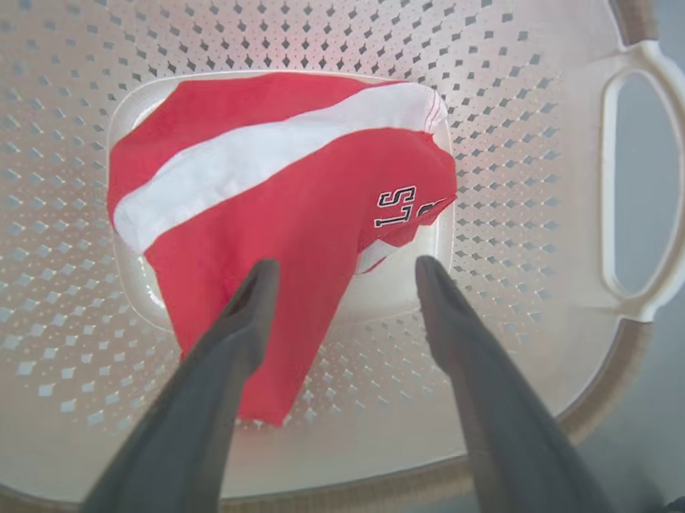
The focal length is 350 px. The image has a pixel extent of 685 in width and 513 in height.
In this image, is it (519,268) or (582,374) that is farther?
(519,268)

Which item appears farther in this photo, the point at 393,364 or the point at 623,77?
the point at 393,364

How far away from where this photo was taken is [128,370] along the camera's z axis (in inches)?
8.07

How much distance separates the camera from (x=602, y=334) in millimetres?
162

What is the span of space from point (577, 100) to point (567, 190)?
0.05 metres

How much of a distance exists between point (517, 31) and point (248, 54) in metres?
0.16

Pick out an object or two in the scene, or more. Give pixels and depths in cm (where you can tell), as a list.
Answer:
- basket (514,142): 21.8 cm
- red garment (285,185)

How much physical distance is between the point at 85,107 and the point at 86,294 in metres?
0.11

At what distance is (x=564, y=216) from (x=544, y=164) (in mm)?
34

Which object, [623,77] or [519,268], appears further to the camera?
[519,268]

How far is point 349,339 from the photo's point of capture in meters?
0.27

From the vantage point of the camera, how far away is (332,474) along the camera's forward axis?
0.15m

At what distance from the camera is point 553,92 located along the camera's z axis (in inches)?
7.18

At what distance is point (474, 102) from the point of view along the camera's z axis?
0.23 m

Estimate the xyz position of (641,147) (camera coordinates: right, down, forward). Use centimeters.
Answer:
(27.6, -10.1, 30.4)

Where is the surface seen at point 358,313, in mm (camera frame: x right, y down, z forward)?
(13, 48, 291)

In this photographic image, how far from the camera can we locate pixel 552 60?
0.570 feet

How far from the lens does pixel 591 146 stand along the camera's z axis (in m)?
0.17
